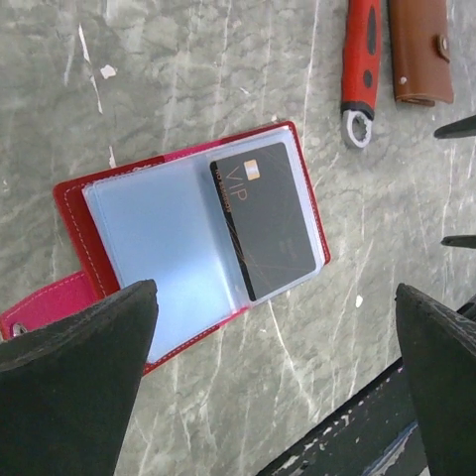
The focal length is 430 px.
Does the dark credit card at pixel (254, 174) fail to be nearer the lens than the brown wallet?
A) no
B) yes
A) no
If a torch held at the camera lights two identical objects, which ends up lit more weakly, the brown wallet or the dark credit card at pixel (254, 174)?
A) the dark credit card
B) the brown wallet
B) the brown wallet
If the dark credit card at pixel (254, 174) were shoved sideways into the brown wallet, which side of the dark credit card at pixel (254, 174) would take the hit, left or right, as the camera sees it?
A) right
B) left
A) right
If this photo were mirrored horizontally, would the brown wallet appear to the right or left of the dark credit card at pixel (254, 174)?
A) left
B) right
A) left
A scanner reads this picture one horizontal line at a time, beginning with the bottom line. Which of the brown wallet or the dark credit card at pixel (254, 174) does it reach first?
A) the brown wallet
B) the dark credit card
B) the dark credit card
